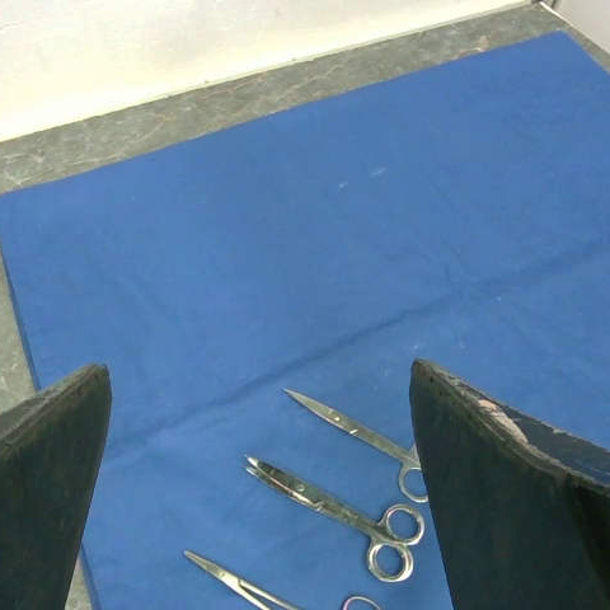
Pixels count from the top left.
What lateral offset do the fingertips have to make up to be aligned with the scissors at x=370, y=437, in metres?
Best guess: 0.083 m right.
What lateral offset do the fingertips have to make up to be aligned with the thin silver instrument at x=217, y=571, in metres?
Best guess: 0.030 m left.
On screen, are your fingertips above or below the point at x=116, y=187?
In the shot, the fingertips are below the point at x=116, y=187.
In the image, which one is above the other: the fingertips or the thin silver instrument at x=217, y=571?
In the image, the fingertips are above the thin silver instrument at x=217, y=571.
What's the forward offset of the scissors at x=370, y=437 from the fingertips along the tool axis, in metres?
Approximately 0.109 m.
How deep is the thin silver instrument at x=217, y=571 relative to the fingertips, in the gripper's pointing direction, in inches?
Estimated 0.7 in.
